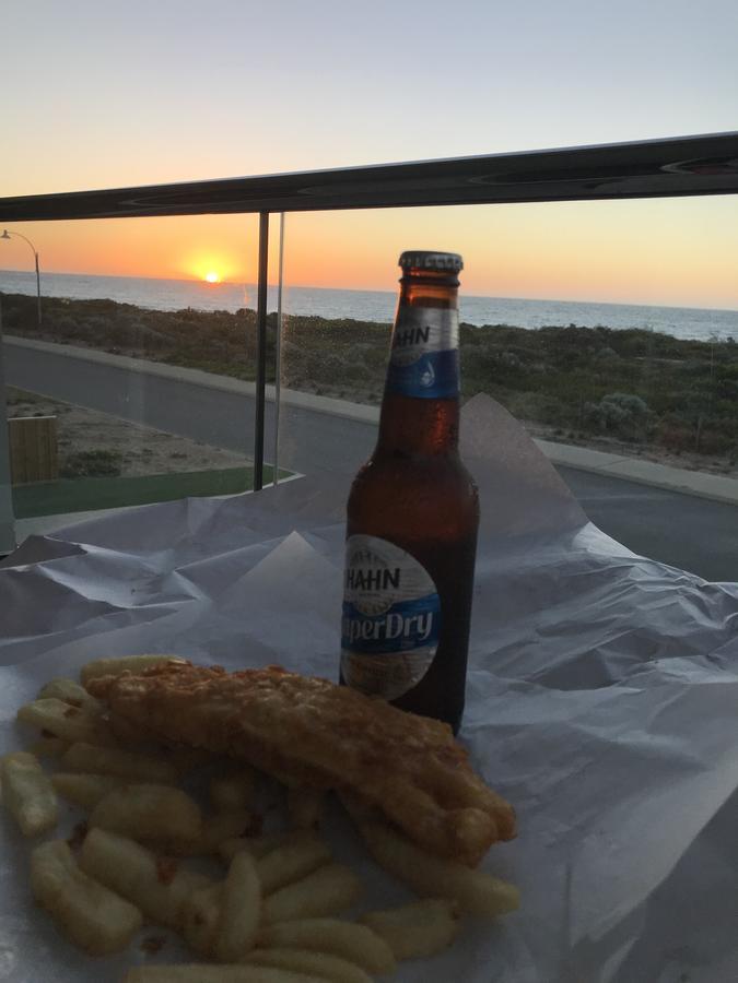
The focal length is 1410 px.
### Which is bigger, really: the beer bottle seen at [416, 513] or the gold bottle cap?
beer bottle

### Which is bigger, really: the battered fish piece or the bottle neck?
battered fish piece

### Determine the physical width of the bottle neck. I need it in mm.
31

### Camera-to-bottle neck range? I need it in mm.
644

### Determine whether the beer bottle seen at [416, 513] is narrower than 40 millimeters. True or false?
False

